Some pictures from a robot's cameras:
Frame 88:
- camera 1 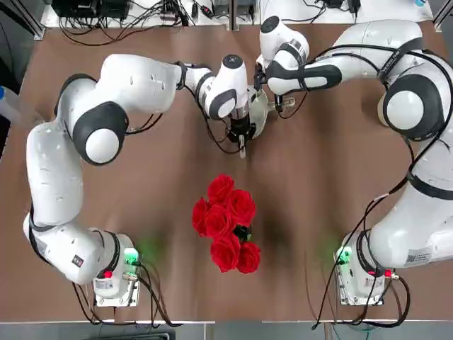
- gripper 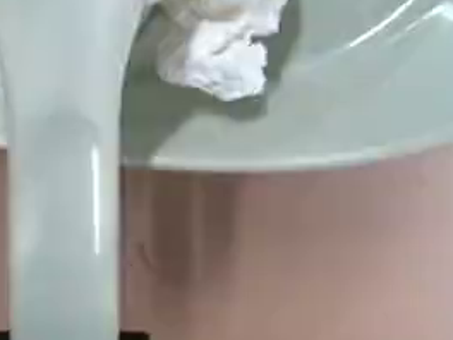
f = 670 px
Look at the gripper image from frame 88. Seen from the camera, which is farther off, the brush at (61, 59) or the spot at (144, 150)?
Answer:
The spot at (144, 150), I'd say.
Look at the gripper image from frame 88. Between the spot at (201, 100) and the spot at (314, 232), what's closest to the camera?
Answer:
Going with the spot at (201, 100).
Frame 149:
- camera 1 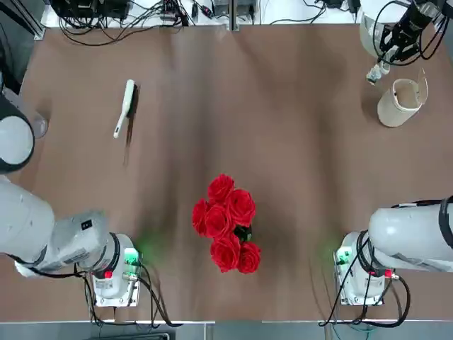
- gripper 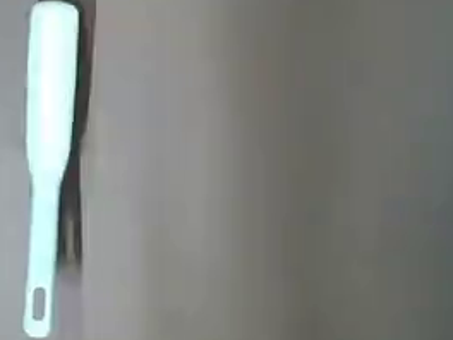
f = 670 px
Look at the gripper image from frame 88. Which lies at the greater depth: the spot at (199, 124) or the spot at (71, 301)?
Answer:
My answer is the spot at (199, 124).
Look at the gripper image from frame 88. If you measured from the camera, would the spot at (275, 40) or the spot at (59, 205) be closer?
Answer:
the spot at (59, 205)
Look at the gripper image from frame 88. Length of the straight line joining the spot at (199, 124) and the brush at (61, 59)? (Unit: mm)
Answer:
Around 73 mm.
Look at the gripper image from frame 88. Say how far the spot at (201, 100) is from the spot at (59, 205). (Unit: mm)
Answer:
approx 77 mm
